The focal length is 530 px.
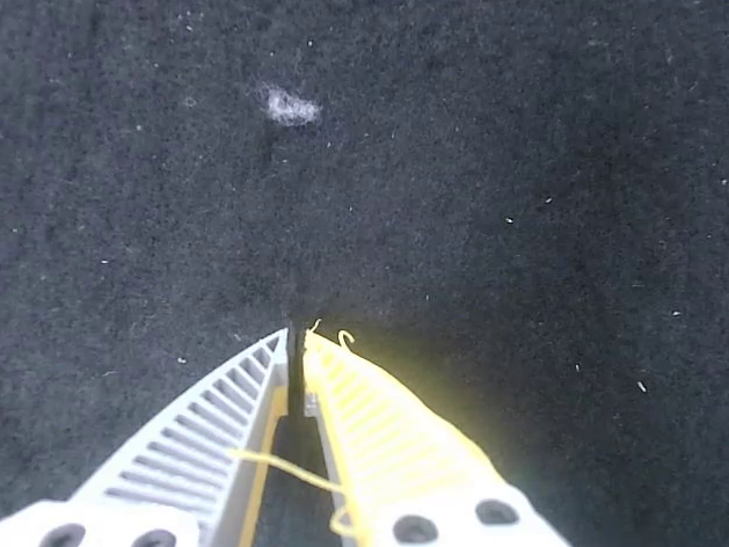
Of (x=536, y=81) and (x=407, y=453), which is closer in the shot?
(x=407, y=453)

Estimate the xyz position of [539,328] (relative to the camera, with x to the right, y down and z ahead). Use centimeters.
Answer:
(4.6, 1.4, 14.0)

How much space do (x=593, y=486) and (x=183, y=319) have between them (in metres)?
0.114

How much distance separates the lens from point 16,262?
130mm

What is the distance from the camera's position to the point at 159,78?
0.135m

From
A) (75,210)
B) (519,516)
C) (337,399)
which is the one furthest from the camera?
(75,210)

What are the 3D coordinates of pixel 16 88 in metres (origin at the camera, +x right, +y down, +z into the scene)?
(-0.089, -0.047, 0.132)

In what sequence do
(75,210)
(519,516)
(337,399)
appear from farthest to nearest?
(75,210), (337,399), (519,516)

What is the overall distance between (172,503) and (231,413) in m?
0.023

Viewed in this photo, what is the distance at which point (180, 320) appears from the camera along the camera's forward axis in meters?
0.134

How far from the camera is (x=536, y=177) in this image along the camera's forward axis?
0.467ft

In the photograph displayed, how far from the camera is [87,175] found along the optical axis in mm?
132

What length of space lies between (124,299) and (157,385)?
0.92 inches

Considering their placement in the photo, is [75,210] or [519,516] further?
[75,210]

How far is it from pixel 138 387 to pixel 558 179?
4.79 inches

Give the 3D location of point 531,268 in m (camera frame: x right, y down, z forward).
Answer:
(0.044, -0.001, 0.141)

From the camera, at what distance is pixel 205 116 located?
13.5 cm

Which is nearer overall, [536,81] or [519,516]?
[519,516]

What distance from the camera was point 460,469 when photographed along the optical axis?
8.6cm

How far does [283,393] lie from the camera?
11.9 cm

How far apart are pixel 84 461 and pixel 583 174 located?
14.8 centimetres

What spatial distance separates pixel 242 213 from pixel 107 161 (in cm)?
3.7

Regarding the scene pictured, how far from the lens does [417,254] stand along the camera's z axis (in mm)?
139
